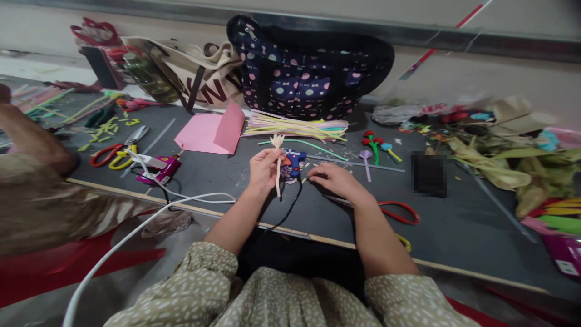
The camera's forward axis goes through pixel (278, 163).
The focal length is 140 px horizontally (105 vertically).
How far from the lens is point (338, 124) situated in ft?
1.47

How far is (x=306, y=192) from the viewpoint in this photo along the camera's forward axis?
1.230 feet

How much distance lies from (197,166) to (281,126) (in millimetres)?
297

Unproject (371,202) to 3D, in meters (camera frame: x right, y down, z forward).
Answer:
(0.182, 0.100, 0.280)

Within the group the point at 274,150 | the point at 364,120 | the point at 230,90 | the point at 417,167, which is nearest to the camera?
the point at 274,150

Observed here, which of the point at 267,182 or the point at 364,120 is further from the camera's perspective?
the point at 364,120

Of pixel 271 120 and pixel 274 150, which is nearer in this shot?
pixel 274 150

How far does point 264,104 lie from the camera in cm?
47.1

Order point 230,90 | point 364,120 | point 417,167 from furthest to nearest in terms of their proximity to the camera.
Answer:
point 364,120 → point 230,90 → point 417,167

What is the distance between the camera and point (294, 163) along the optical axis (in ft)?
1.31

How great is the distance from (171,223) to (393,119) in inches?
48.89

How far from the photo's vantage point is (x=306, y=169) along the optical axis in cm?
41.1

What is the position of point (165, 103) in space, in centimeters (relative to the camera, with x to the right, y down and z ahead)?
(-43.3, -30.7, 55.1)

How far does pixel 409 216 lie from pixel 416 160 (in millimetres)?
203

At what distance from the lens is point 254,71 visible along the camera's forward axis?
0.37 m

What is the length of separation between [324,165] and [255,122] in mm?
271

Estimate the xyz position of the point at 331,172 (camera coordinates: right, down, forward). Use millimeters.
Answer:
(115, 26, 311)

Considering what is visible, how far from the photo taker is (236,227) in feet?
0.97

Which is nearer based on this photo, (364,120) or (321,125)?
(321,125)

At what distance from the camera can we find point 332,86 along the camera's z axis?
0.37m

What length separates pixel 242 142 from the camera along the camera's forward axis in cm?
46.2

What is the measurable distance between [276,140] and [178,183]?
1.034 feet

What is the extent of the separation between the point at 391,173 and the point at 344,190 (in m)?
0.24
